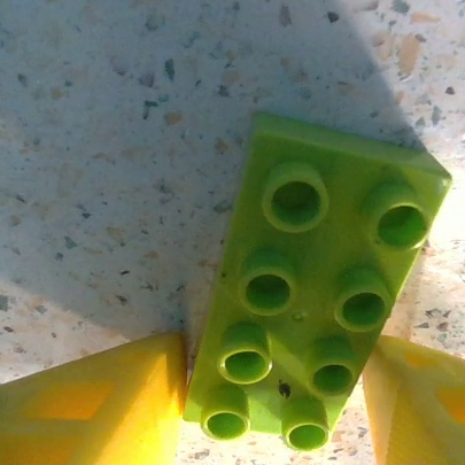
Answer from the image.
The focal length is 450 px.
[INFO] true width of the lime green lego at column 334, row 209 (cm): 3
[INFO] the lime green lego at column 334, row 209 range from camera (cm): 7
